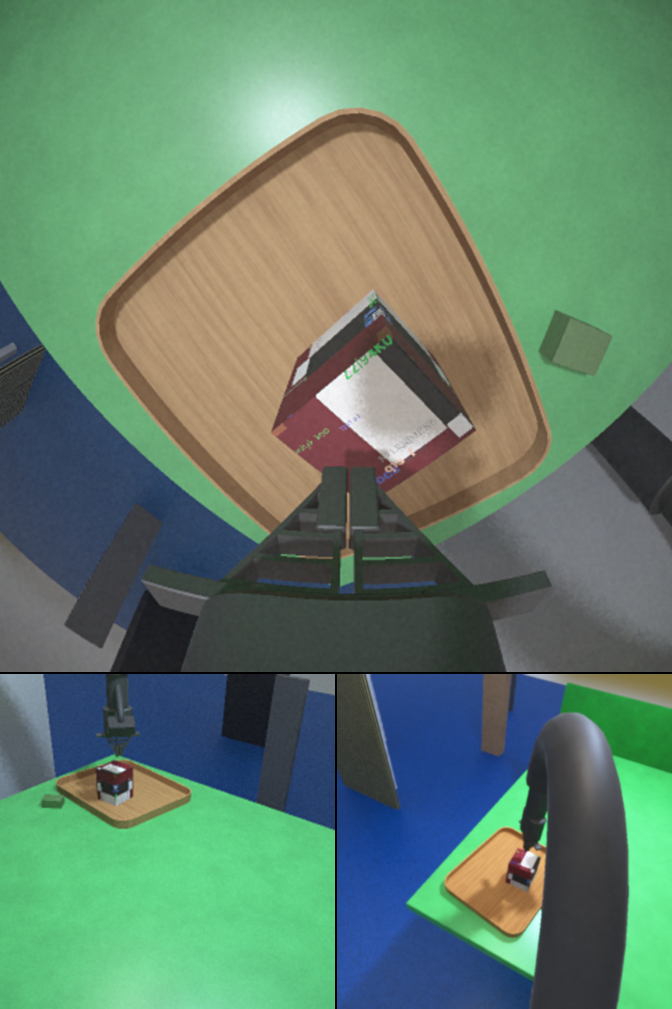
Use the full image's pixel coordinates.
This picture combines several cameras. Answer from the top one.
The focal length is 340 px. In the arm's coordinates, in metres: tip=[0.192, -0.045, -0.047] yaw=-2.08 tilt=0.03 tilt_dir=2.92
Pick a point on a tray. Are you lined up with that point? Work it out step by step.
Tray: at (290, 286)
Going straight down, the gripper lands at: (348, 430)
Gap right in the image ≈ -0.035 m
Gap up in the image ≈ 0.042 m
Image right, in the arm's axes = (cos(yaw), sin(yaw)) = (cos(-2.08), sin(-2.08)) = (-0.487, -0.873)
Image up, in the arm's axes = (-sin(yaw), cos(yaw)) = (0.873, -0.487)
Move = gap right × image right + gap up × image up = -0.035 × (-0.487, -0.873) + 0.042 × (0.873, -0.487) = (0.054, 0.010) m
New position = tip + move = (0.192, -0.045) + (0.054, 0.010) = (0.246, -0.035) m
Length of the move = √(0.054² + 0.010²) = 0.055 m
Lined up (within 0.02 m)? 0.055 ≥ 0.02, so no
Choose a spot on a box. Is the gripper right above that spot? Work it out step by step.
Box: at (370, 399)
Going straight down, the gripper lands at: (348, 430)
Gap right in the image ≈ 0.008 m
Gap up in the image ≈ 0.015 m
Image right, in the arm's axes = (cos(yaw), sin(yaw)) = (cos(-2.08), sin(-2.08)) = (-0.487, -0.873)
Image up, in the arm's axes = (-sin(yaw), cos(yaw)) = (0.873, -0.487)
Move = gap right × image right + gap up × image up = 0.008 × (-0.487, -0.873) + 0.015 × (0.873, -0.487) = (0.009, -0.014) m
New position = tip + move = (0.192, -0.045) + (0.009, -0.014) = (0.201, -0.059) m
Length of the move = √(0.009² + (-0.014)²) = 0.017 m
Lined up (within 0.02 m)? 0.017 < 0.02, so yes
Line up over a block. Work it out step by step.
Block: at (574, 343)
Going straight down, the gripper lands at: (348, 430)
Gap right in the image ≈ 0.149 m
Gap up in the image ≈ 0.014 m
Image right, in the arm's axes = (cos(yaw), sin(yaw)) = (cos(-2.08), sin(-2.08)) = (-0.487, -0.873)
Image up, in the arm's axes = (-sin(yaw), cos(yaw)) = (0.873, -0.487)
Move = gap right × image right + gap up × image up = 0.149 × (-0.487, -0.873) + 0.014 × (0.873, -0.487) = (-0.060, -0.137) m
New position = tip + move = (0.192, -0.045) + (-0.060, -0.137) = (0.132, -0.182) m
Length of the move = √((-0.060)² + (-0.137)²) = 0.150 m
Lined up already (within 0.02 m)? 0.150 ≥ 0.02, so no
